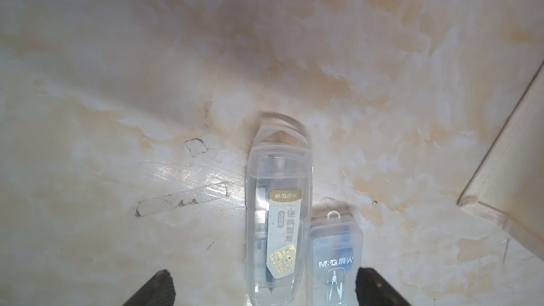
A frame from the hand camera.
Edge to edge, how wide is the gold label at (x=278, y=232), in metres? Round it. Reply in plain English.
The gold label at (x=278, y=232) is roughly 0.02 metres across.
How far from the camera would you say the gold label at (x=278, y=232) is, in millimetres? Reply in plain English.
The estimated depth of the gold label at (x=278, y=232) from the camera is 162 millimetres.
